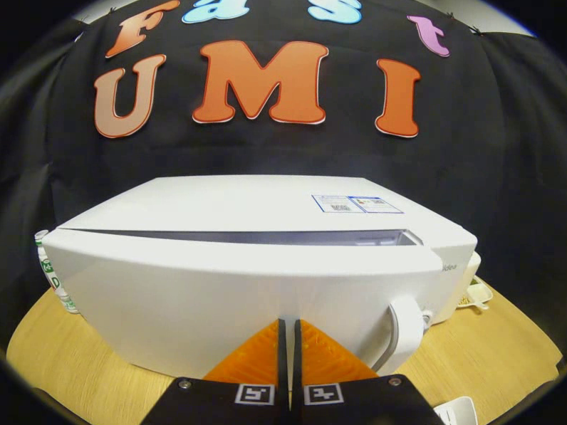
what is distance of the point at (385,69) to the camera 505 mm
depth of the point at (440,341) 264 mm
Say whether the point at (219,72) is located less than 330 mm from the camera that shot this. nope
Taking 200 mm as the threshold, is the point at (110,286) beyond it from the camera? nope
What's the length of the vector from the point at (382,124) to the point at (284,321)? 633 mm
If I drew a straight line from the point at (440,341) to the point at (385,69), how long would it be? 766 mm
